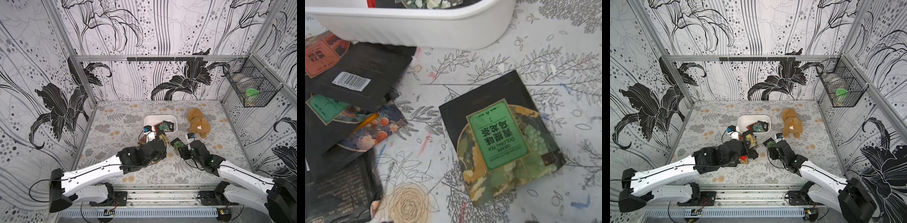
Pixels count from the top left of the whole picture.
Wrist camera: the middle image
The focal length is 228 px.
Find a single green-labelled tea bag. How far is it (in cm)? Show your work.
Location: (502, 137)
Edges: (474, 89), (520, 184)
Apparent size = sqrt((520 - 474)^2 + (184 - 89)^2) = 106 px
Real size: about 8.6 cm
Depth = focal length * real size / apparent size = 228 * 8.6 / 106 = 18.5 cm
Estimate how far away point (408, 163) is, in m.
0.206
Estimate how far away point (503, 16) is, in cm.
19.9
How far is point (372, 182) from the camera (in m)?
0.205
